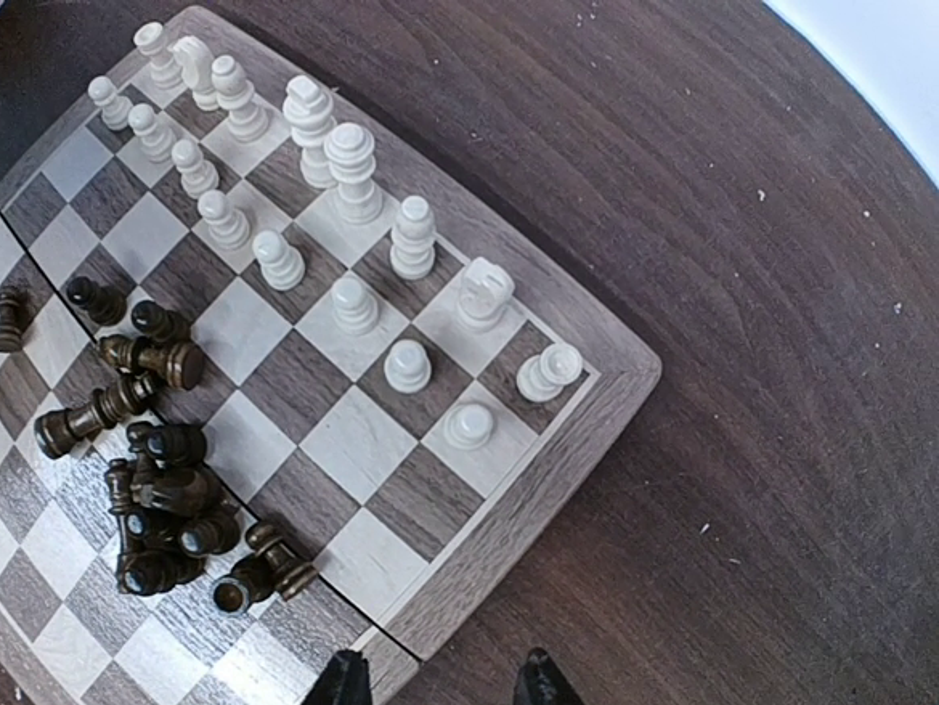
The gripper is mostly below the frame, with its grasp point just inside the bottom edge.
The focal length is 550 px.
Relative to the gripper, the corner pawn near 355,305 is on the left.
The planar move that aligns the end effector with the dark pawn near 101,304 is 12.4cm to the left and 4.3cm up.
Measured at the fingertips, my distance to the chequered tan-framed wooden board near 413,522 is 9.1cm.
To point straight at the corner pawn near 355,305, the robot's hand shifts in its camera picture up.
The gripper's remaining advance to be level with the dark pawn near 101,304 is 10.8cm.
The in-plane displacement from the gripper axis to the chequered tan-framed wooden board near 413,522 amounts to 0.9cm to the left and 3.1cm down.
